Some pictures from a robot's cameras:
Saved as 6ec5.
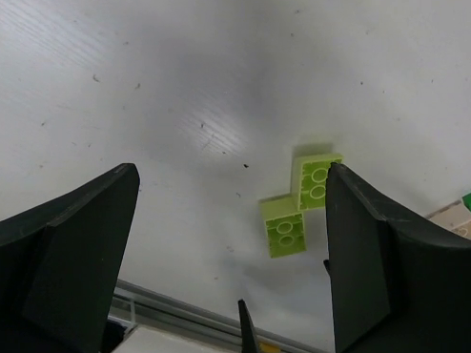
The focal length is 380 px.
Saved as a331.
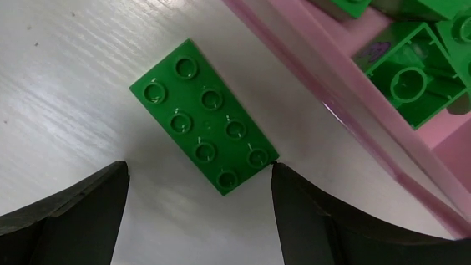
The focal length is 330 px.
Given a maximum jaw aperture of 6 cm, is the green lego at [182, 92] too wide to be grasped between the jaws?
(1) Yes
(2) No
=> 2
